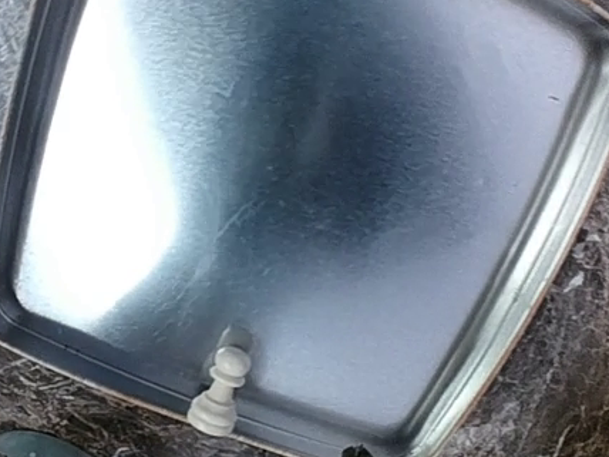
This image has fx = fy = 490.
Q: What distance separates the spot at pixel column 106, row 164 from the camera (cm)?
A: 13.6cm
Q: I want to know how far the spot at pixel column 145, row 144 is from the camera. (Unit: cm)
A: 13.4cm
Q: Please identify which of the spot at pixel column 464, row 358 and the spot at pixel column 575, row 64 is nearest the camera.
A: the spot at pixel column 575, row 64
Q: How far away does the spot at pixel column 393, row 127 sit from the point where this was shot (cm)?
A: 13.5cm
Q: Distance of the spot at pixel column 350, row 318 from the lens (cm)?
A: 15.5cm
